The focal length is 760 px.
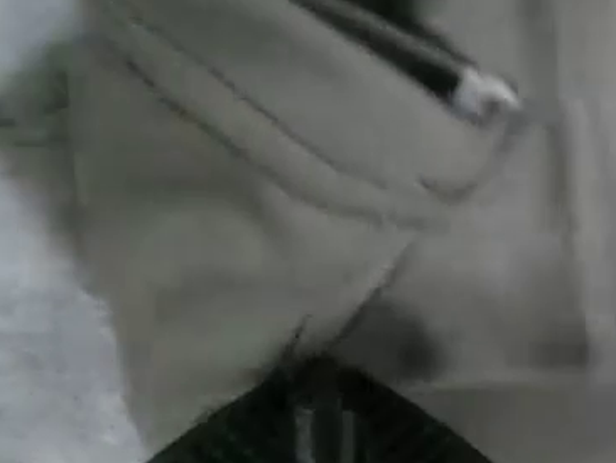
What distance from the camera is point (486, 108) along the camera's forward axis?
0.110 metres

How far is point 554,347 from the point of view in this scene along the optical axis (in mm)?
125

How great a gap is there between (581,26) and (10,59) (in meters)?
0.084

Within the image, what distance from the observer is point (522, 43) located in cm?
10.6

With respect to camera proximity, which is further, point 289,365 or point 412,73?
point 289,365

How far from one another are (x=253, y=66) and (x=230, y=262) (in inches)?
1.25

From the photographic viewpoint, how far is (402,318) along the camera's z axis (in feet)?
0.416

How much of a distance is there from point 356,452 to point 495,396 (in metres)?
0.031

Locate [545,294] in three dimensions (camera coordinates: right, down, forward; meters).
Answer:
(0.039, 0.010, 0.121)

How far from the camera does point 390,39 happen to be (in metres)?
0.108

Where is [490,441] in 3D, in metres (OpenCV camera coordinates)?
(0.033, 0.038, 0.135)

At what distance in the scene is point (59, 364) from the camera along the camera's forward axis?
147mm

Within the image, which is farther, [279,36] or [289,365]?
[289,365]

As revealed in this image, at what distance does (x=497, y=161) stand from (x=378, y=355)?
0.039 meters

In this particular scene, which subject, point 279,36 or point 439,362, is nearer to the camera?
point 279,36

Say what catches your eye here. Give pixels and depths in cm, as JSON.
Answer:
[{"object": "crumpled black shirt", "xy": [250, 193], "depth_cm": 12.2}]

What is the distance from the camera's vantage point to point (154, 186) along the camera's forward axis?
12.3cm

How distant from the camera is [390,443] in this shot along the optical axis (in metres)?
0.108
